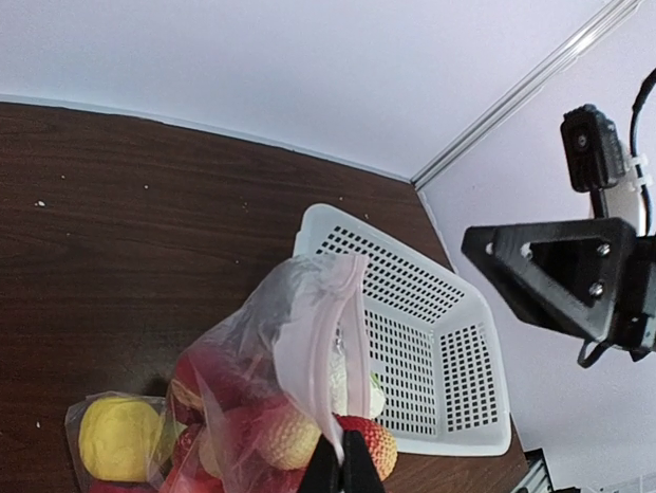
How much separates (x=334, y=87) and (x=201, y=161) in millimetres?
261

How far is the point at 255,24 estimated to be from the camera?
433 mm

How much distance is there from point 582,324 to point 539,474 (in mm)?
664

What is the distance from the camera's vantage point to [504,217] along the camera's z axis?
710 mm

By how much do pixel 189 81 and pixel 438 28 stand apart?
41.7 centimetres

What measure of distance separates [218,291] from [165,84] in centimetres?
32.9

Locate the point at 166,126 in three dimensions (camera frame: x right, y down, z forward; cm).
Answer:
(-24.7, -18.4, 48.6)

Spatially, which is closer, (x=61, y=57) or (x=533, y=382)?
(x=61, y=57)

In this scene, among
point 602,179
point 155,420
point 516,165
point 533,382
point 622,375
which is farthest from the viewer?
point 516,165

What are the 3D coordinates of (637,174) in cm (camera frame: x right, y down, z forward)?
(18.9, -4.7, 15.7)

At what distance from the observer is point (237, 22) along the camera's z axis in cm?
42.1

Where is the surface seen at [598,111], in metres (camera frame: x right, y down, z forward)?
(0.164, -0.084, 0.163)

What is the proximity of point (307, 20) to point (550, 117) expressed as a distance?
1.773 ft

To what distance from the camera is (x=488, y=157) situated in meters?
0.746

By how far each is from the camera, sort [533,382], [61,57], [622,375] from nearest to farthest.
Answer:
1. [61,57]
2. [622,375]
3. [533,382]

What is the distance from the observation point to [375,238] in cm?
45.1

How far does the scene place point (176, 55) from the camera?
432 millimetres

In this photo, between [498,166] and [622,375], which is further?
[498,166]

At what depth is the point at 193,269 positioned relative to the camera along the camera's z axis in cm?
39.4

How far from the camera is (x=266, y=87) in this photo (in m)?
0.535

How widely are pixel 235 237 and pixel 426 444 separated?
33.7 cm

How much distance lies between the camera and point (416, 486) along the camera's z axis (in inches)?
15.34

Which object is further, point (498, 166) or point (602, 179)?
point (498, 166)
